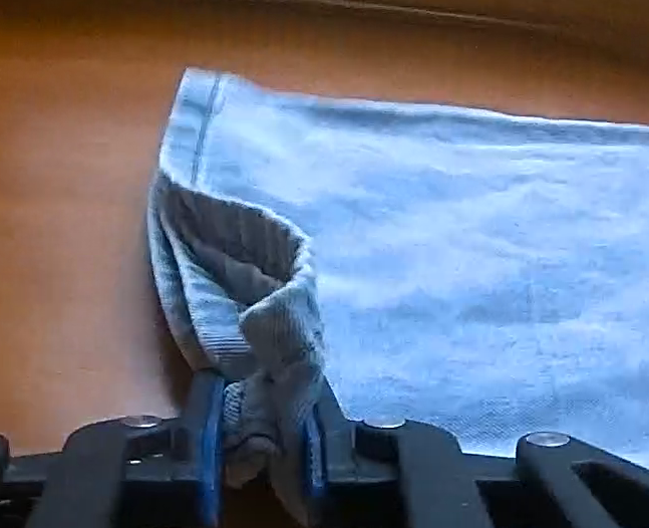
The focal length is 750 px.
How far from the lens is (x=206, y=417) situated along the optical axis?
0.351ft

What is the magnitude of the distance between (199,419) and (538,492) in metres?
0.049

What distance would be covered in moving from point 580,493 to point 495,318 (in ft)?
0.353

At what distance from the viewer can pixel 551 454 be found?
0.090 m

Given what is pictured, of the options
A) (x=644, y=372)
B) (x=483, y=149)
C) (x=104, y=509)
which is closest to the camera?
(x=104, y=509)

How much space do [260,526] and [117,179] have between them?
154 mm

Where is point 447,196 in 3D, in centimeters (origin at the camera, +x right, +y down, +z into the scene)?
(3.8, -2.0, 22.6)

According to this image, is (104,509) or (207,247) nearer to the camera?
(104,509)

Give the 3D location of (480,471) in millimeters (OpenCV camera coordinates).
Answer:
(20, 26, 90)

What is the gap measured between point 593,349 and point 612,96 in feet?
0.675

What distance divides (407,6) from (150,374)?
0.268m

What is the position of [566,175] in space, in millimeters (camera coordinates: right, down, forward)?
(80, -29, 238)

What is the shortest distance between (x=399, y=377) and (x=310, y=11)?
0.883 ft

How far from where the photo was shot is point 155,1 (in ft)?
1.261

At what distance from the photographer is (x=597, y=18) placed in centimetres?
37.7

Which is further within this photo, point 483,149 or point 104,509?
point 483,149

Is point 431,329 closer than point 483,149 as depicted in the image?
Yes

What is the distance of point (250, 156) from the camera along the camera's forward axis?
0.230 m

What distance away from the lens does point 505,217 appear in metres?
0.219

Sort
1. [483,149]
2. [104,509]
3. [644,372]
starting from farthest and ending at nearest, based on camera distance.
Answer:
[483,149]
[644,372]
[104,509]

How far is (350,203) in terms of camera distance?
8.65 inches

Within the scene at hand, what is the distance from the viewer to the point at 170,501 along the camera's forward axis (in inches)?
3.53

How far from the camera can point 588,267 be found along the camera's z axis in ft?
0.667
